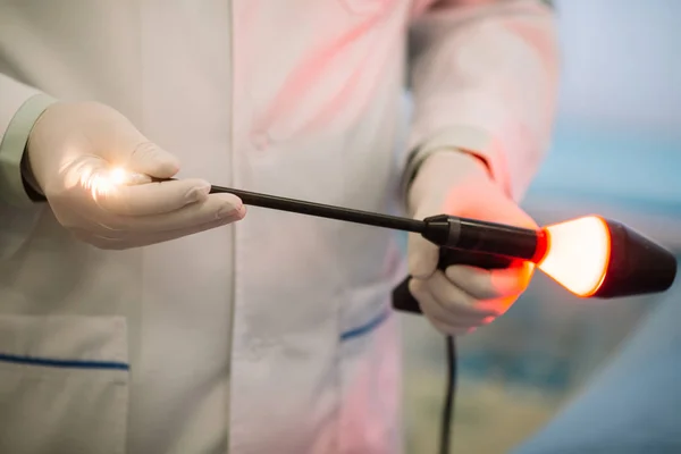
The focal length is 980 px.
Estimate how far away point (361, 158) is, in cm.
92.9
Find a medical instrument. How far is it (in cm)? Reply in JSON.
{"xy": [497, 246], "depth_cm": 76.0}
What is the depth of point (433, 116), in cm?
99.5
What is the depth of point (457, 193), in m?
0.869
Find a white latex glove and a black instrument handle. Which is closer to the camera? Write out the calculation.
White latex glove: at (112, 202), depth ≈ 73.4 cm
Black instrument handle: at (443, 263), depth ≈ 85.1 cm
Comparison: 73.4 < 85.1
Closer: white latex glove
